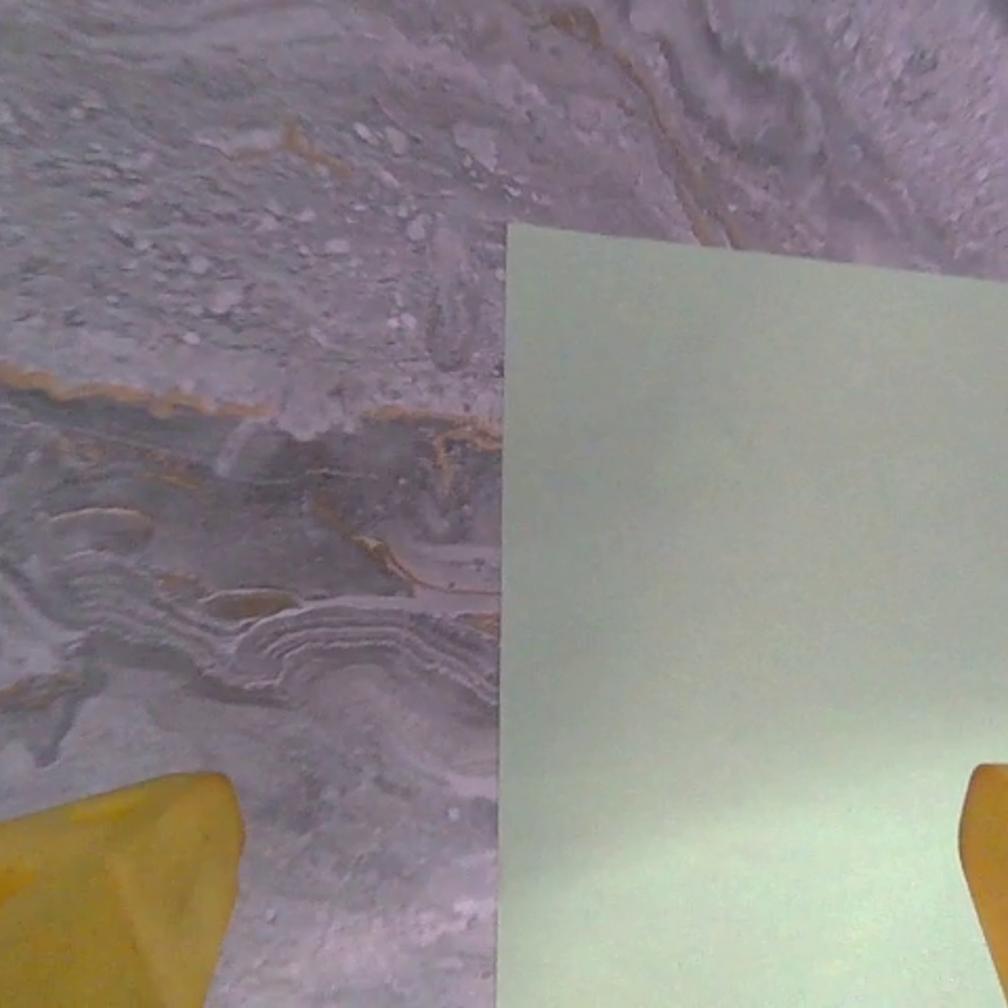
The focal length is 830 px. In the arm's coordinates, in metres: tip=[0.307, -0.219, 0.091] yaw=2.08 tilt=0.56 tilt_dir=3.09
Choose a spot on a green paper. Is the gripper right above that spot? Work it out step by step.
Green paper: at (857, 534)
Spot straight below the gripper: (478, 690)
Gap right in the picture ~ 0.089 m
Gap up in the picture ~ 0.030 m
Picture right, in the arm's axes = (cos(yaw), sin(yaw)) = (cos(2.08), sin(2.08)) = (-0.487, 0.873)
Picture up, in the arm's axes = (-sin(yaw), cos(yaw)) = (-0.873, -0.487)
Move = gap right * picture right + gap up * picture up = 0.089 * (-0.487, 0.873) + 0.030 * (-0.873, -0.487) = (-0.070, 0.063) m
Goal = tip + move = (0.307, -0.219) + (-0.070, 0.063) = (0.237, -0.156) m
Distance to move = sqrt((-0.070)**2 + 0.063**2) = 0.094 m
Lined up (within 0.02 m)? 0.094 >= 0.02, so no
